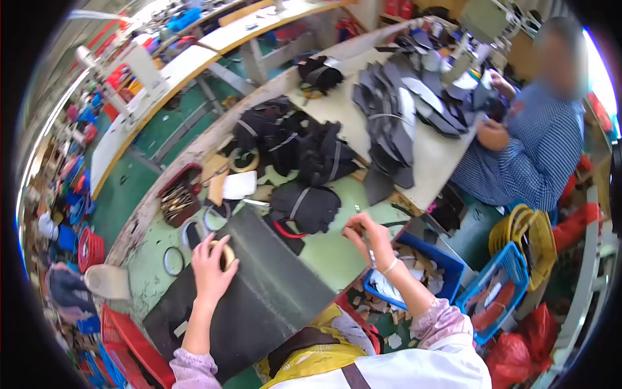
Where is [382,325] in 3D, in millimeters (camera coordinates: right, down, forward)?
(364, 824, 949)

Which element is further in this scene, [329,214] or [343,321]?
[343,321]

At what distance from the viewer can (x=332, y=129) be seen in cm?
40.6

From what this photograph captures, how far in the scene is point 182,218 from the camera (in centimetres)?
45.0

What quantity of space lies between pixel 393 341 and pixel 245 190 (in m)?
1.226

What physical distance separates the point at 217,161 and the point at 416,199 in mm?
539

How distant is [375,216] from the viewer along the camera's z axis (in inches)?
18.22

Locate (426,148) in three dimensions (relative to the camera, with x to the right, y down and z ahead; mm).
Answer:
(292, -114, 496)

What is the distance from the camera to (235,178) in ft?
1.583

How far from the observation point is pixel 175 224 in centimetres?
44.2

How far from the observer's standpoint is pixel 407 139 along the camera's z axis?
432 mm

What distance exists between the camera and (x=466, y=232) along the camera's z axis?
43.86 inches

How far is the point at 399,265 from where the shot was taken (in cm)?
36.0

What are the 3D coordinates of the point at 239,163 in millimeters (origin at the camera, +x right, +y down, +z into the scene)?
(-223, -69, 505)

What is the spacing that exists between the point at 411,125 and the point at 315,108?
27.7 cm

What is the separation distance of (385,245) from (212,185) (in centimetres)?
45.2

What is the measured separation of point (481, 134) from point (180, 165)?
0.968 metres

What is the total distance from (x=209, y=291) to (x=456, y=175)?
3.006 feet

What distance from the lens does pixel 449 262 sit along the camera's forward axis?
701 millimetres

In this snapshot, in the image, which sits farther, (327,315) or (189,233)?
(327,315)

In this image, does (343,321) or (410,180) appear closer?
(410,180)
